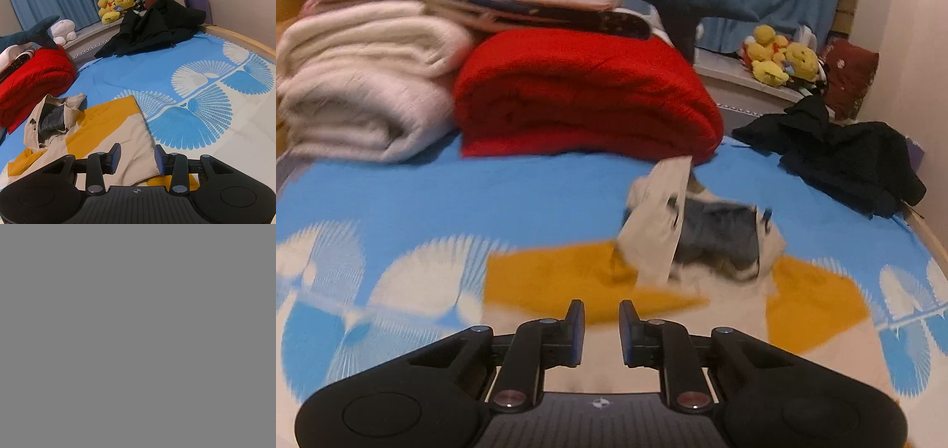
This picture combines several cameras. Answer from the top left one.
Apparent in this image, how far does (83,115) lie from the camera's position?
480 millimetres

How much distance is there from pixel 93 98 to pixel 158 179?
0.409 m

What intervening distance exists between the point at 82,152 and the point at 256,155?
0.438 meters

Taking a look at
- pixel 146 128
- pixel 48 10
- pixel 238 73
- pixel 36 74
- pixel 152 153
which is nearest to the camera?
pixel 152 153

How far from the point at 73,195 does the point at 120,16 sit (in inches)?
52.39

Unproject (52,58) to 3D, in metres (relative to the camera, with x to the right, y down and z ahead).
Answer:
(-0.452, -0.287, 0.632)

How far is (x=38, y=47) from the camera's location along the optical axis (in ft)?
2.228

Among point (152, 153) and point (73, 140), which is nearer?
point (152, 153)

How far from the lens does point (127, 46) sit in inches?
30.40

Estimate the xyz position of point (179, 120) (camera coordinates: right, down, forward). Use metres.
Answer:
(0.109, 0.022, 0.371)

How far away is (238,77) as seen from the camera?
16.11 inches

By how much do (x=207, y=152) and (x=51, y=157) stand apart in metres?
0.435

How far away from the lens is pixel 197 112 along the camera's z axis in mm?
371

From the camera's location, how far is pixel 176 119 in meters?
0.373

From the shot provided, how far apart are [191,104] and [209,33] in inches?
23.07

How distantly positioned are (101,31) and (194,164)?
1.209 meters

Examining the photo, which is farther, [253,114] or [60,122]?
[60,122]

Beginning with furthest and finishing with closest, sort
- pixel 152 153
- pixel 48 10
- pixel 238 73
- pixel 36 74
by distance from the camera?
pixel 48 10 > pixel 36 74 > pixel 238 73 > pixel 152 153

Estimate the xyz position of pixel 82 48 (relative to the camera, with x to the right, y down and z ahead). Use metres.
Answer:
(-0.449, -0.528, 1.041)

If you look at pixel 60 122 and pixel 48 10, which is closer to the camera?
pixel 60 122

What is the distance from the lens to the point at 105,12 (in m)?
1.043

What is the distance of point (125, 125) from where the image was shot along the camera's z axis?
0.358 metres

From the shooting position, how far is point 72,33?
98.2 cm
